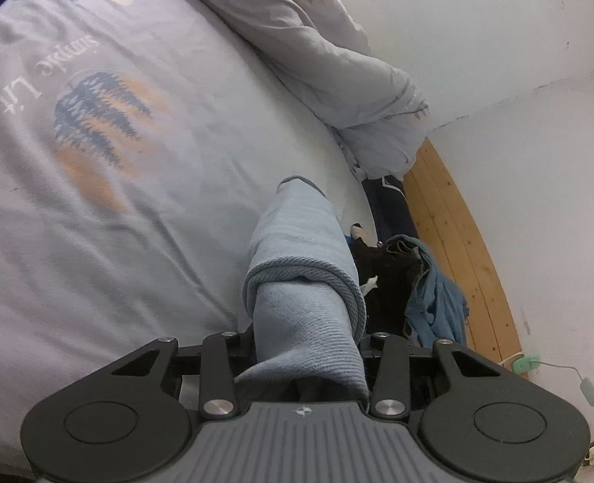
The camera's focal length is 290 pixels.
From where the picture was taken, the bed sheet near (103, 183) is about 0.164 meters away.
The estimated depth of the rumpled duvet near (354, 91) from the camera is 0.801 meters.
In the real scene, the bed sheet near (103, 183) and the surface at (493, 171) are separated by 1.498 meters, point to point.
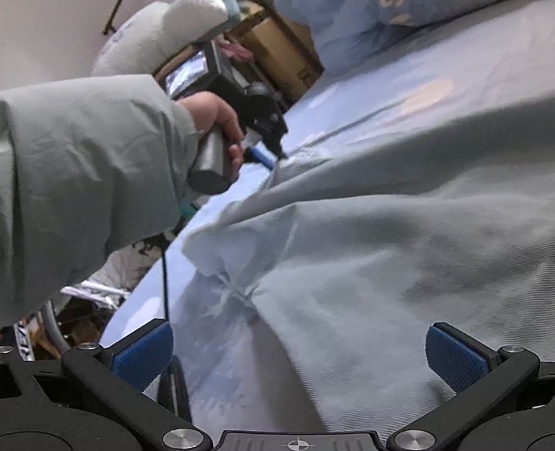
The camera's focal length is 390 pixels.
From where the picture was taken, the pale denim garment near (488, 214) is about 0.192 meters away.
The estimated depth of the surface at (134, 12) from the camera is 1.681 meters.
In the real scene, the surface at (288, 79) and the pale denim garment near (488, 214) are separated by 1.255 meters, point to point.
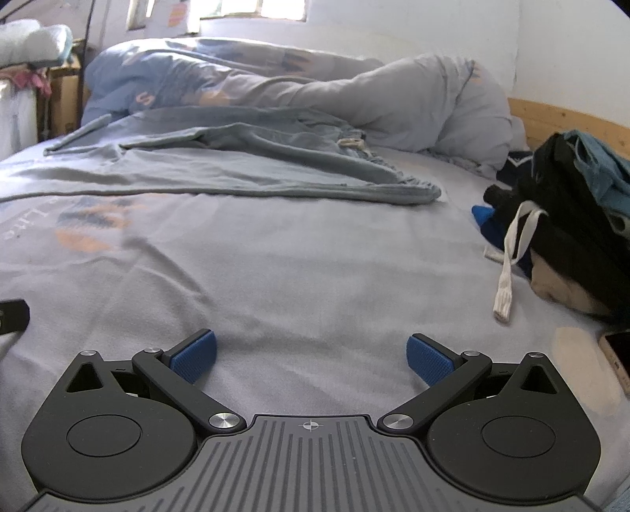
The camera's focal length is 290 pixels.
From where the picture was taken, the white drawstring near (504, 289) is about 0.197 meters away.
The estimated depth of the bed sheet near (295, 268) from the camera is 0.192 meters.
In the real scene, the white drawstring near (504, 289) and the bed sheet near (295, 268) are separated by 0.162 meters, point to point.
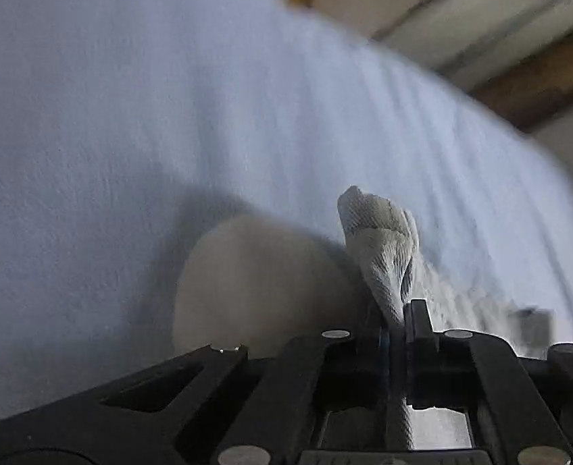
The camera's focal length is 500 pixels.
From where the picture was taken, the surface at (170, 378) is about 0.091 meters away.
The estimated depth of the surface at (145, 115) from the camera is 0.172 meters.
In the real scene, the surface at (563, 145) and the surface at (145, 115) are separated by 1.308 meters, point to point.
